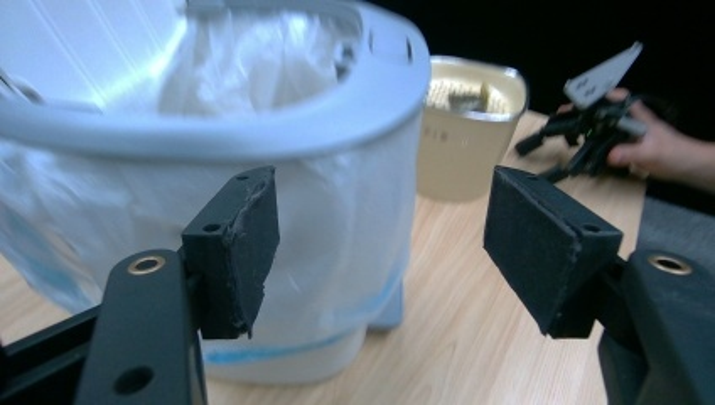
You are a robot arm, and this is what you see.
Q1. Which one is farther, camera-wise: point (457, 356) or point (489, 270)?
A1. point (489, 270)

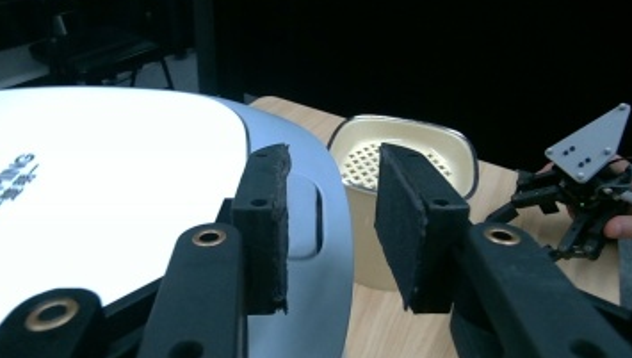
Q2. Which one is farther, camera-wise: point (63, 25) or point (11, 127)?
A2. point (63, 25)

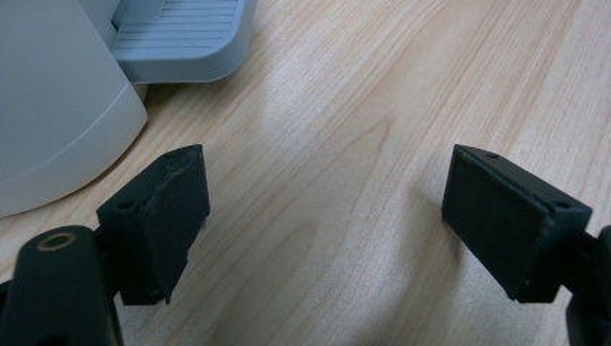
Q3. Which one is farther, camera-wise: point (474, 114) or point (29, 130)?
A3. point (474, 114)

